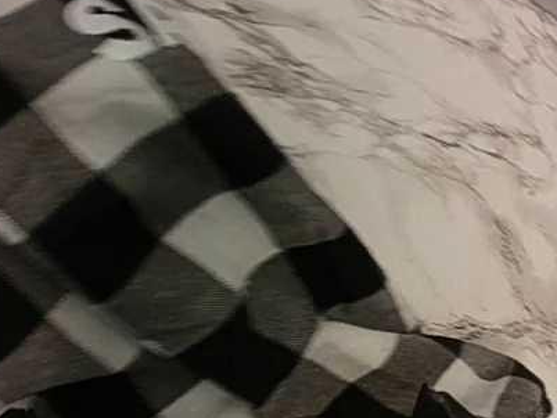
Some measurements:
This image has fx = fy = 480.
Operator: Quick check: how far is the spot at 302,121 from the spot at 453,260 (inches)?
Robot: Roughly 4.9 in.
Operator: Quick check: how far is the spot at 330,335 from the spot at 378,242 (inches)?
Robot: Roughly 3.2 in.
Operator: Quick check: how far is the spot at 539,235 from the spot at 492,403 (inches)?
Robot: Roughly 6.3 in.
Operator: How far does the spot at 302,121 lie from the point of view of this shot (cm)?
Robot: 27.3 cm or so.
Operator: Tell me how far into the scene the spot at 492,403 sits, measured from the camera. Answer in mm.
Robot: The camera is 199 mm from the spot at 492,403.
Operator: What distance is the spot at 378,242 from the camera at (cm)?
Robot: Roughly 26.5 cm.
